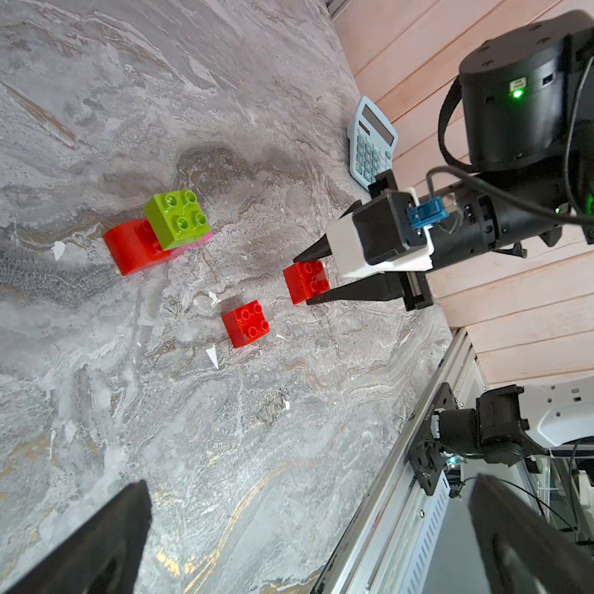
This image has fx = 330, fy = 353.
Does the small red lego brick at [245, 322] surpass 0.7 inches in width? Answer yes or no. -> yes
